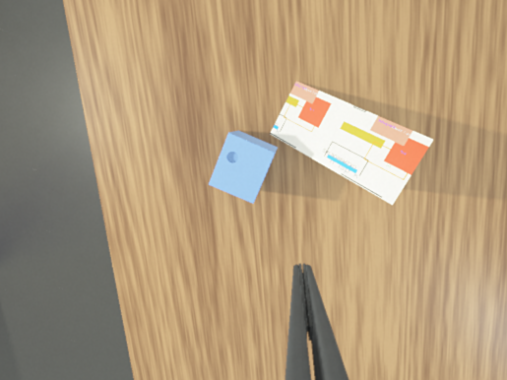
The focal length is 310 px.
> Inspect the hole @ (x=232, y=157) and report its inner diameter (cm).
1.3cm
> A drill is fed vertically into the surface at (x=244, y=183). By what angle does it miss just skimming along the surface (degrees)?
90°
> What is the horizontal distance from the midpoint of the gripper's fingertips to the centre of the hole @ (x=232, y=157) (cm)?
7.4cm
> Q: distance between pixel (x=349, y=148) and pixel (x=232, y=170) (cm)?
13.4cm
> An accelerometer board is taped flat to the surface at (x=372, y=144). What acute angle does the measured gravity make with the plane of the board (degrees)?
56°
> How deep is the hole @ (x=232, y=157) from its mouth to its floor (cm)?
0.5cm
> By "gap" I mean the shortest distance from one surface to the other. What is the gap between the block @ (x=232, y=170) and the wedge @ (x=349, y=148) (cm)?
1.1cm
